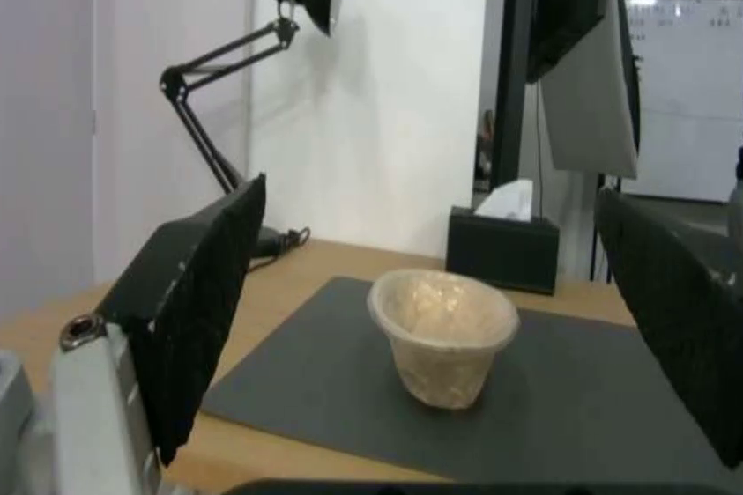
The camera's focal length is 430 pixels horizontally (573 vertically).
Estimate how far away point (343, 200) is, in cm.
99.6
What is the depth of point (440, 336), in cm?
48.9
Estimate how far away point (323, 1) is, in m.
0.797
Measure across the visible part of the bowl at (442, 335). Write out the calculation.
Real span ≈ 13.6 cm
Edges: (369, 292), (491, 364)
Span in the image = √((491 - 369)² + (364 - 292)²) = 142 px
